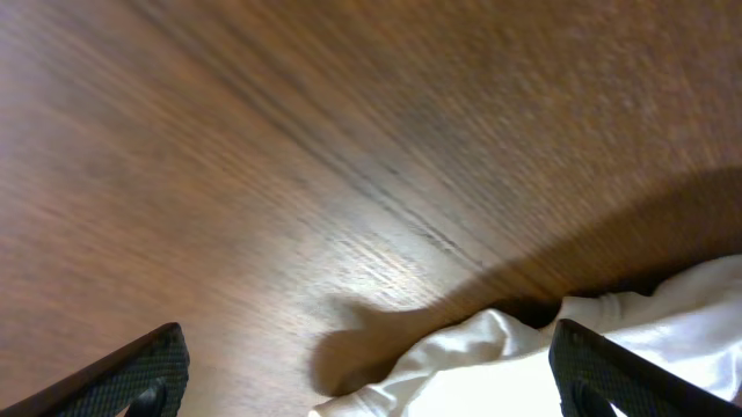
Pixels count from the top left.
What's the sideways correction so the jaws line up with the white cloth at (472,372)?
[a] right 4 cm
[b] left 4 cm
a
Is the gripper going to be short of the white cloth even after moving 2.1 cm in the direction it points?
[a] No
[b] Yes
b
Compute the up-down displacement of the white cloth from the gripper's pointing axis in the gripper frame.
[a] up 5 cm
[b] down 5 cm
b
